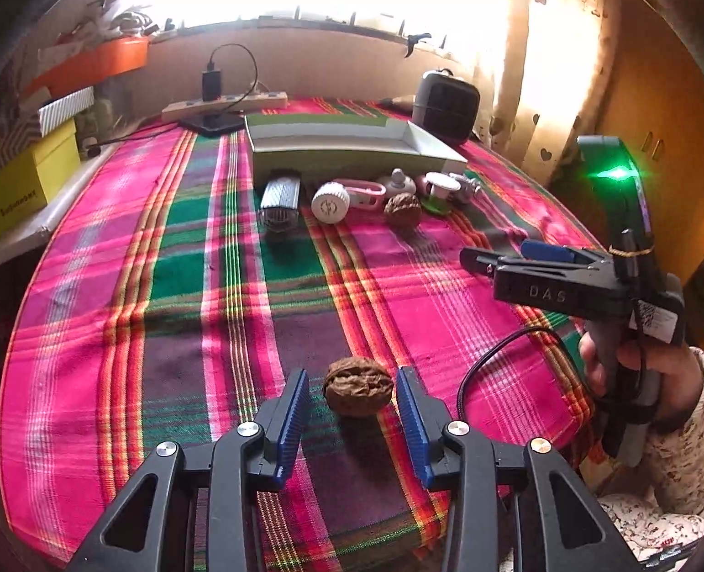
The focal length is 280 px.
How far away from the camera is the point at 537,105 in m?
0.670

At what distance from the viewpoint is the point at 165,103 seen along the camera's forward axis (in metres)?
0.461

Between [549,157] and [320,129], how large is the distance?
94.2cm

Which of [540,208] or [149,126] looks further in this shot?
[149,126]

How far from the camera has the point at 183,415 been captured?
10.3 centimetres

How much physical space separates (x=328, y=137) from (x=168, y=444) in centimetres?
38.7

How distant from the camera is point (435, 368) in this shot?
0.143 meters

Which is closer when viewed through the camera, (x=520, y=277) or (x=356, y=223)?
(x=520, y=277)

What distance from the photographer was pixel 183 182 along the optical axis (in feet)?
0.765

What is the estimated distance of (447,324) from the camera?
0.166 m

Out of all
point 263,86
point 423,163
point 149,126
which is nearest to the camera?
point 423,163

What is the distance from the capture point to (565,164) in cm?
80.5

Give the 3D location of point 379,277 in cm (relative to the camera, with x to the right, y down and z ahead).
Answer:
(1.8, -0.6, 18.3)

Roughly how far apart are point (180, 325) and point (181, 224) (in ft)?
0.328

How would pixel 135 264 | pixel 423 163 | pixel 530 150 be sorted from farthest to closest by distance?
1. pixel 530 150
2. pixel 423 163
3. pixel 135 264

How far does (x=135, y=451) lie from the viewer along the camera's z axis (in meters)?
0.083

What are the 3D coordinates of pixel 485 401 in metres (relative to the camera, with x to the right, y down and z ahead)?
(0.073, 0.062, 0.133)

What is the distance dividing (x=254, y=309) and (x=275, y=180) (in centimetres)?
11.8

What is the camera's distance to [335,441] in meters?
0.110

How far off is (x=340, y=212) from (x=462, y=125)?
1.269 feet

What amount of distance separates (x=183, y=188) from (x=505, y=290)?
0.924 ft

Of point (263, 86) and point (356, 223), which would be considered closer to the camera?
point (356, 223)

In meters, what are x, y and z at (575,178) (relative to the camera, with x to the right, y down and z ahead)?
(0.891, -0.447, 0.802)
